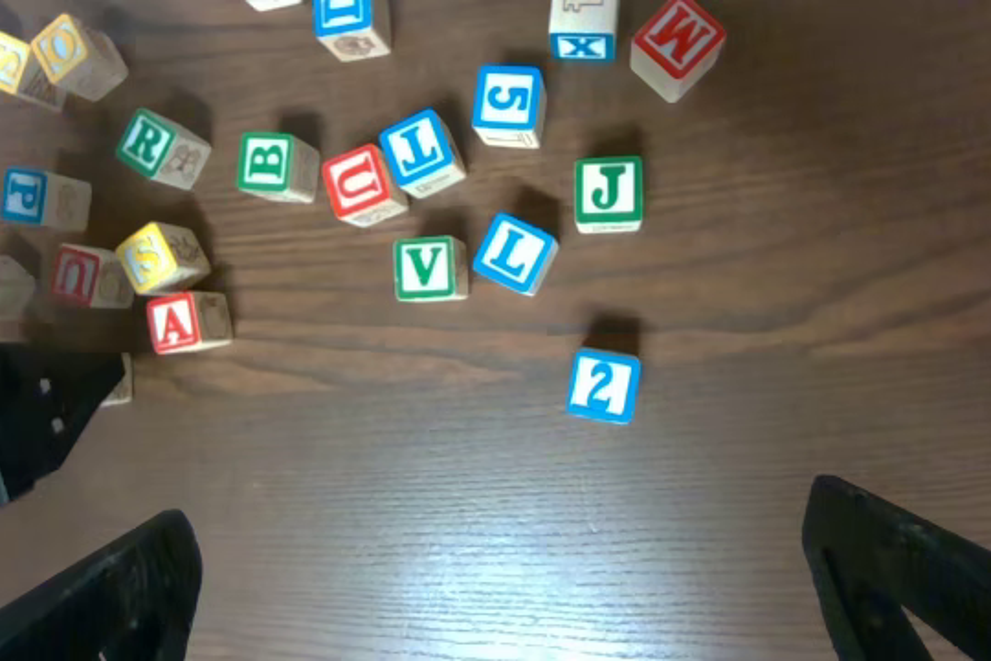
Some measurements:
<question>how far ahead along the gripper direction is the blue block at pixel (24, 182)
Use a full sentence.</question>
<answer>Along the tool axis, the blue block at pixel (24, 182) sits beyond the tool tip by 268 millimetres.</answer>
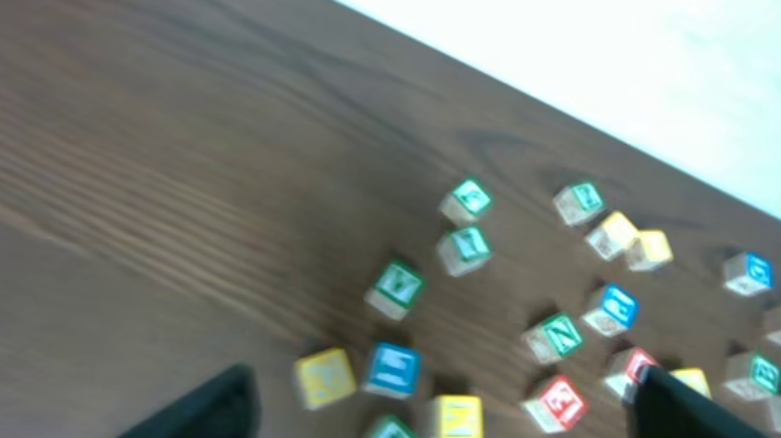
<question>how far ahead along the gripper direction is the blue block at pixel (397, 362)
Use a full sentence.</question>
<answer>Along the tool axis, the blue block at pixel (397, 362) sits beyond the tool tip by 192 millimetres.</answer>
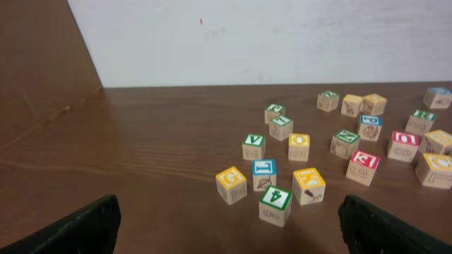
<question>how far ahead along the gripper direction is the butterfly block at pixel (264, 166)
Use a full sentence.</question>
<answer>Along the tool axis, the butterfly block at pixel (264, 166) sits beyond the tool tip by 181 millimetres.</answer>
